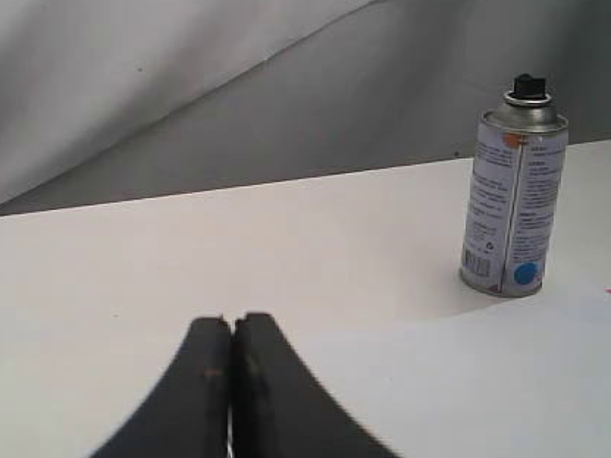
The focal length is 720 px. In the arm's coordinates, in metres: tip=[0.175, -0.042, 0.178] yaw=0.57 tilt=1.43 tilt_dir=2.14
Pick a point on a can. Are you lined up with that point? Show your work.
Can: at (517, 209)
Going straight down, the gripper lands: below the image
Gap right in the image ~ 0.204 m
Gap up in the image ~ 0.356 m
Image right, in the arm's axes = (cos(yaw), sin(yaw)) = (cos(0.57), sin(0.57)) = (0.842, 0.540)
Image up, in the arm's axes = (-sin(yaw), cos(yaw)) = (-0.540, 0.842)
Move = gap right * image right + gap up * image up = 0.204 * (0.842, 0.540) + 0.356 * (-0.540, 0.842) = (-0.020, 0.410) m
Goal = tip + move = (0.175, -0.042) + (-0.020, 0.410) = (0.155, 0.368) m
Length of the move = sqrt((-0.020)**2 + 0.410**2) = 0.410 m
Lined up (within 0.02 m)? 0.410 >= 0.02, so no
